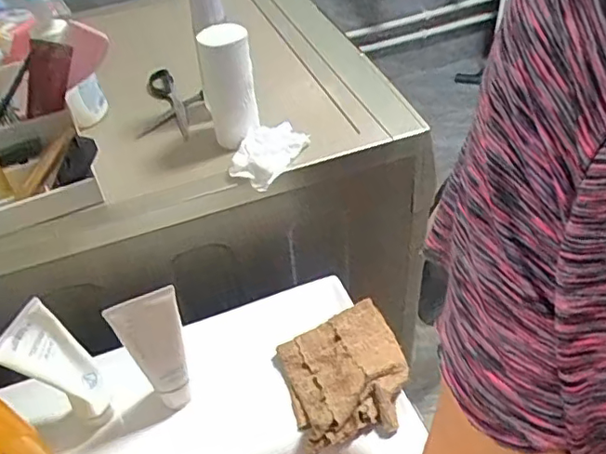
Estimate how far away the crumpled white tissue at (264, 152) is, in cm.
63.7
